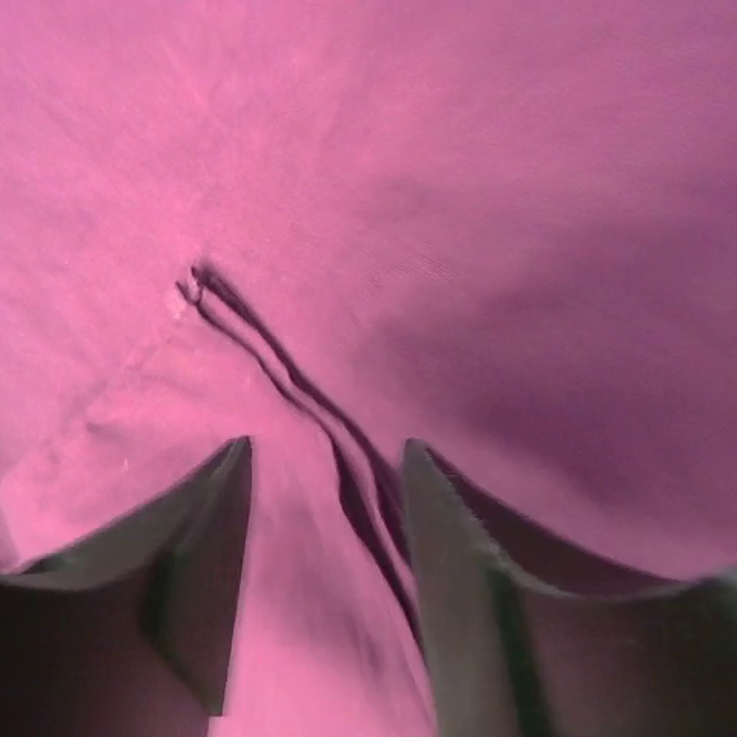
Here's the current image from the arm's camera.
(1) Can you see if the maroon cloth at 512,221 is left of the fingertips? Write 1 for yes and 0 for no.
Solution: 0
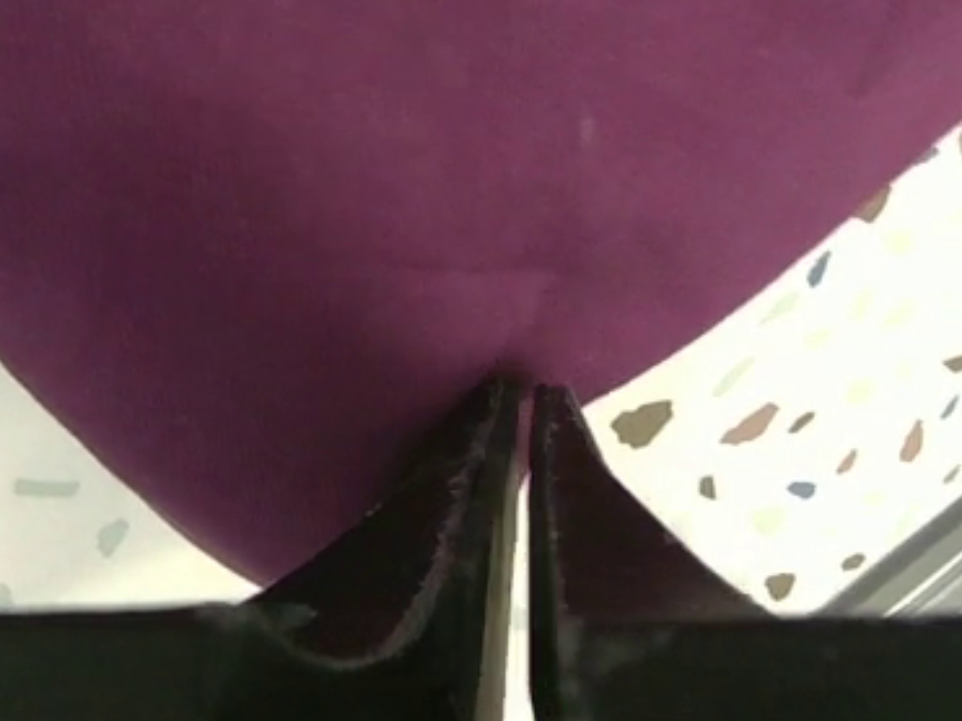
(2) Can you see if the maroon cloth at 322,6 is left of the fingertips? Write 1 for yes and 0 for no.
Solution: 1
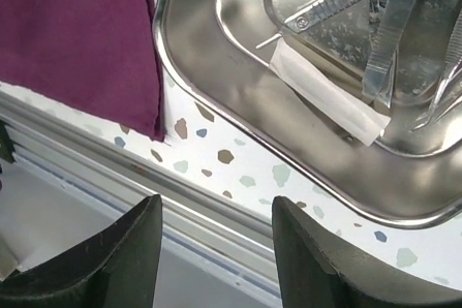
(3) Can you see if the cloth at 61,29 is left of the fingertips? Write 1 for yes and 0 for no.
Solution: 1
